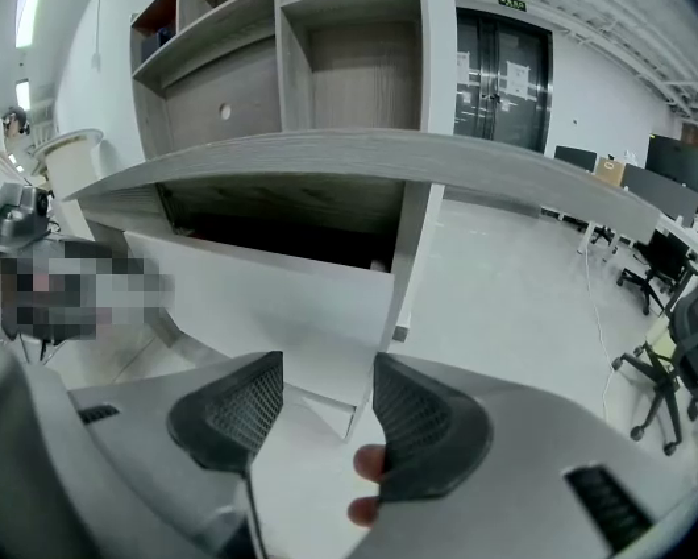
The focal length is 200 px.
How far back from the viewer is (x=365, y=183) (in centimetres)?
8.8

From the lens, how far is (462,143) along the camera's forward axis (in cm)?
3.4

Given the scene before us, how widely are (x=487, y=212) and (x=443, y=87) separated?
2266 mm

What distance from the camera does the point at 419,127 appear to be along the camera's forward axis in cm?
28.1

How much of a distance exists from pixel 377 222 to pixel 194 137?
0.77 m

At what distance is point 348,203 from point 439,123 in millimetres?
400

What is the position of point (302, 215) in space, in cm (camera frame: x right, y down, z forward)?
(-3.0, -4.2, 12.3)

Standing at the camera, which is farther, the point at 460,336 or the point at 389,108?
the point at 460,336

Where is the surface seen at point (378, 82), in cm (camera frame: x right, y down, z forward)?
(7.4, -40.5, 30.1)

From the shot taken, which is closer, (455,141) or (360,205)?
(455,141)

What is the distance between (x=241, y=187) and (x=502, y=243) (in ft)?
6.32

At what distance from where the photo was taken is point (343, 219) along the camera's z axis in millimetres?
117

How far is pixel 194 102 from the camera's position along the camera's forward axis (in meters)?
0.37

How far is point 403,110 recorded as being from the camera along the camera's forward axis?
32.5cm

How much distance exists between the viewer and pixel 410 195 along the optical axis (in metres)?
0.08

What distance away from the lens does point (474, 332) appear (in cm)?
82.2

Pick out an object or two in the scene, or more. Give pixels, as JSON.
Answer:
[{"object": "desk support panel", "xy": [412, 266]}]

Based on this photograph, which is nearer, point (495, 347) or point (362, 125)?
point (362, 125)
